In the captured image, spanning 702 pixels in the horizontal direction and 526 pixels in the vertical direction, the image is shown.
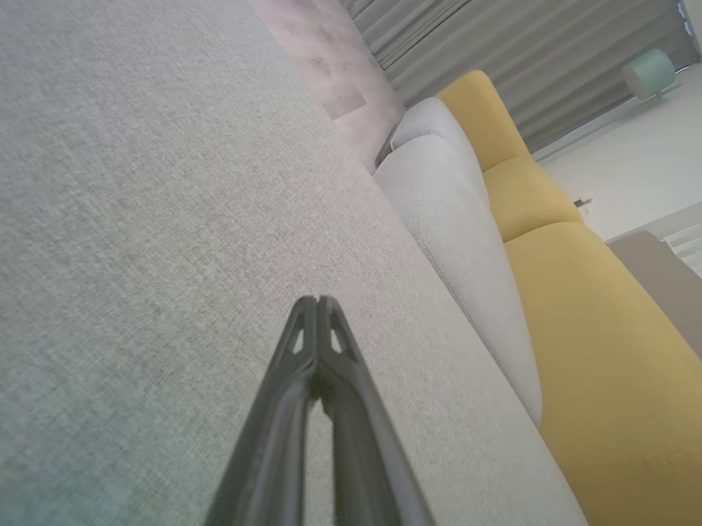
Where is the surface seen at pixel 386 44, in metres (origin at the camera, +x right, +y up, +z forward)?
(0.304, 1.904, 3.215)

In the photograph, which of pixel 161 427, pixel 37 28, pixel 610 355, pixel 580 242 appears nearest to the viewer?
pixel 161 427

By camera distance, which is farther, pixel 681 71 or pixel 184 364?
pixel 681 71

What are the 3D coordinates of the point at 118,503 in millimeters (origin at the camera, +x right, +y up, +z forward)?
(-67, -70, 93)

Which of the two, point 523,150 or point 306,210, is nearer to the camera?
point 306,210

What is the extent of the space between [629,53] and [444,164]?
291.7 cm

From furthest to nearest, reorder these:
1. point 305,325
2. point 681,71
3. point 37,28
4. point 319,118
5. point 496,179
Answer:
point 681,71, point 496,179, point 319,118, point 37,28, point 305,325

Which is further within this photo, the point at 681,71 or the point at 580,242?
the point at 681,71

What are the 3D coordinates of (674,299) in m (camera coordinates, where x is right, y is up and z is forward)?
(1.116, -0.128, 1.301)

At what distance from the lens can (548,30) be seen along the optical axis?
116.45 inches

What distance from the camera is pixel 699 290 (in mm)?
1280

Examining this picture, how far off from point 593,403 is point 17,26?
1.051 m

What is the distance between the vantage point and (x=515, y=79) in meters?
3.160

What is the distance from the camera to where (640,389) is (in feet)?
2.612

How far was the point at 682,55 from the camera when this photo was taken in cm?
284.5

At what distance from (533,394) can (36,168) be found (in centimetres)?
87.0

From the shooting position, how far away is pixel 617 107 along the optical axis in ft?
10.170

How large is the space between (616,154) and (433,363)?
2.833 metres

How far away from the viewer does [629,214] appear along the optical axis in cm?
186.7

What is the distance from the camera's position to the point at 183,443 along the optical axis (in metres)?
0.113

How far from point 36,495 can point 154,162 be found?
12.6 cm

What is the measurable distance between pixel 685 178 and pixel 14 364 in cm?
247.2

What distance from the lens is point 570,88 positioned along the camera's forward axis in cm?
311.1
